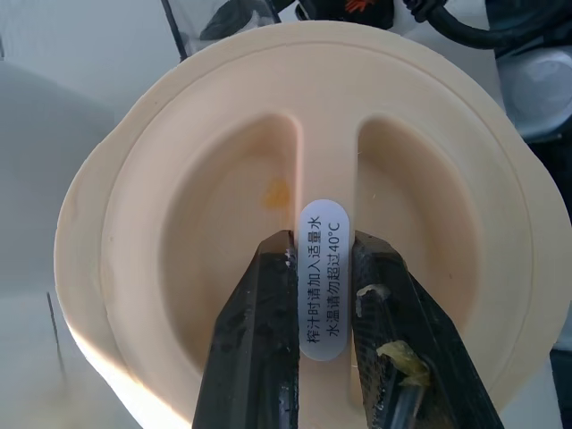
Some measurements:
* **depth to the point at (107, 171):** 96 millimetres
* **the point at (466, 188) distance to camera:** 100 millimetres
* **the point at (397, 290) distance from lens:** 70 millimetres
